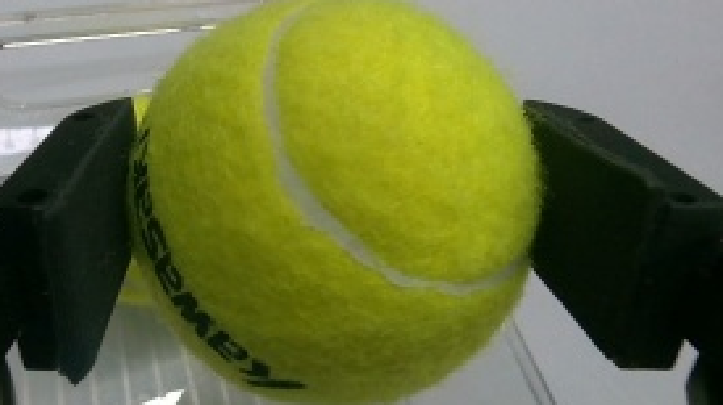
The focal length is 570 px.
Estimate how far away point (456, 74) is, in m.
0.087
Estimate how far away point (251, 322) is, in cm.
8.2
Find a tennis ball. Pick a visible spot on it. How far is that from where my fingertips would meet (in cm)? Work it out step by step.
Where the fingertips would meet: pixel (314, 164), depth: about 10.8 cm
Tennis ball: pixel (337, 188), depth: about 7.7 cm
Ahead = object depth - fingertip depth = 7.7 - 10.8 = -3.1 cm
Right of the fingertips: about 0.2 cm
Down from the fingertips: about 0.4 cm
Distance = sqrt(ahead^2 + right^2 + down^2) = sqrt((-3.1)^2 + 0.2^2 + 0.4^2) = 3.1 cm
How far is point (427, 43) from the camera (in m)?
0.088
